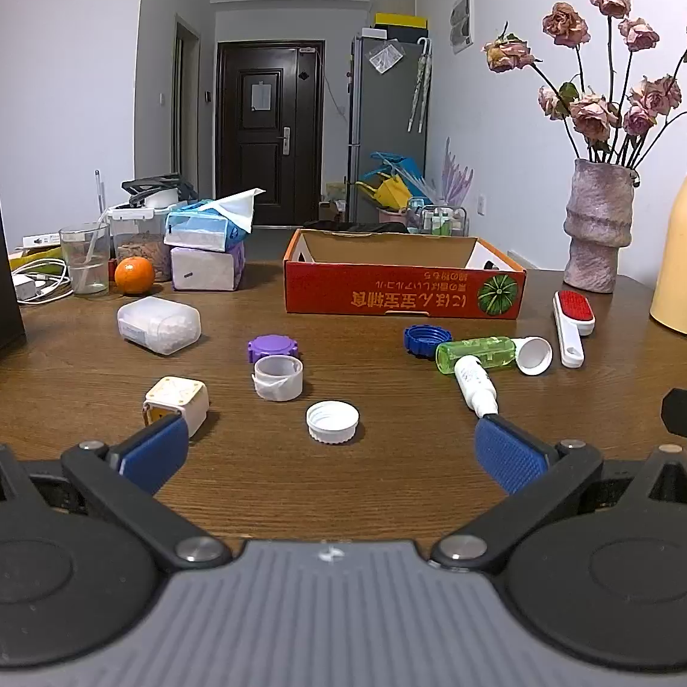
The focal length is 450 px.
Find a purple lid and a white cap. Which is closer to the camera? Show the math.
Purple lid: at (279, 349), depth ≈ 45.8 cm
White cap: at (333, 420), depth ≈ 34.7 cm
Comparison: 34.7 < 45.8
Answer: white cap
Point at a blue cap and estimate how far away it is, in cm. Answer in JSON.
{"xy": [420, 341], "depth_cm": 47.7}
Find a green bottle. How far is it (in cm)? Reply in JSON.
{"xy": [497, 352], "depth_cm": 45.4}
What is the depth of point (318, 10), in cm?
412.2
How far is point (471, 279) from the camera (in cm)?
57.9
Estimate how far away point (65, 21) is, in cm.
220.3
